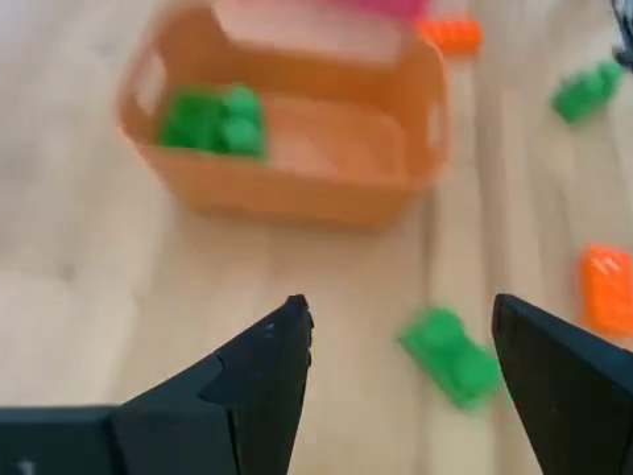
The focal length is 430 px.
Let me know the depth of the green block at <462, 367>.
25.2 centimeters

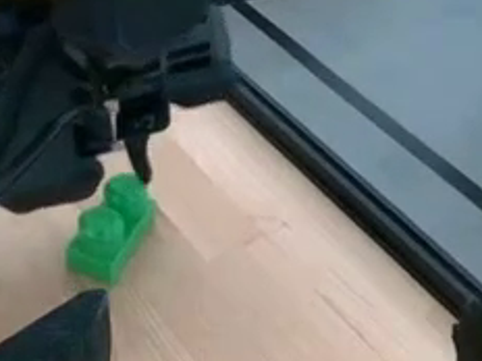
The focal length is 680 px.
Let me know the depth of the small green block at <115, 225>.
38.6 centimeters

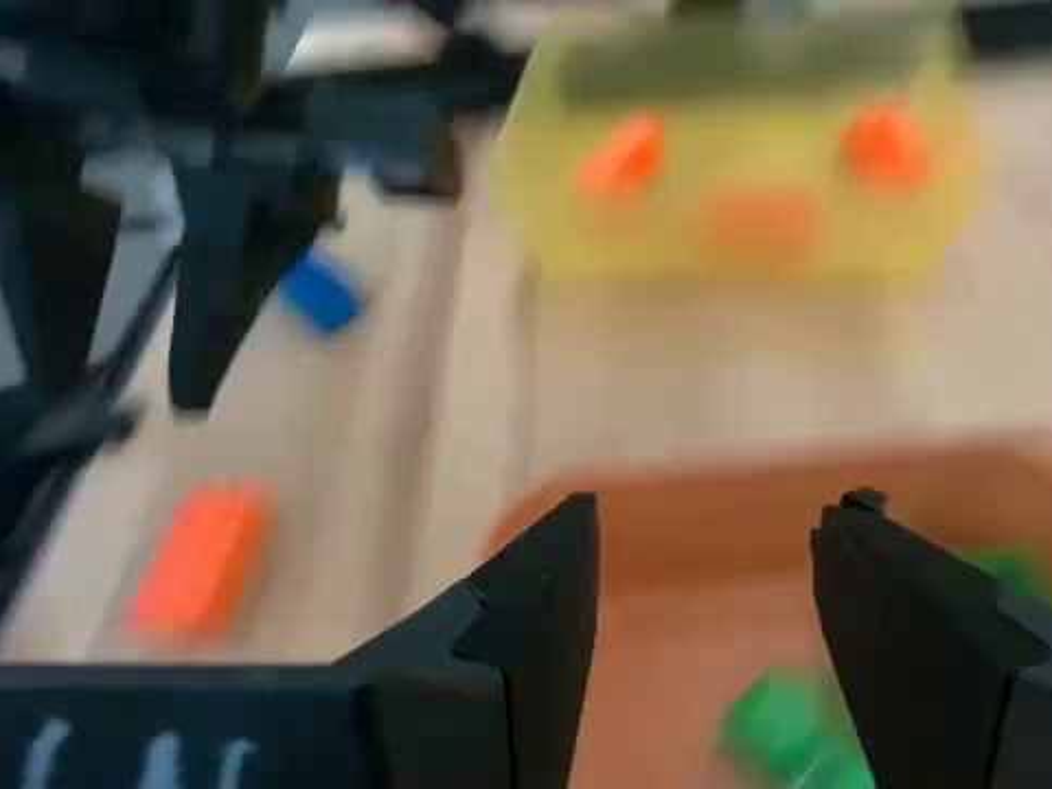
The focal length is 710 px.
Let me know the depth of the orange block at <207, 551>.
30.1 centimeters

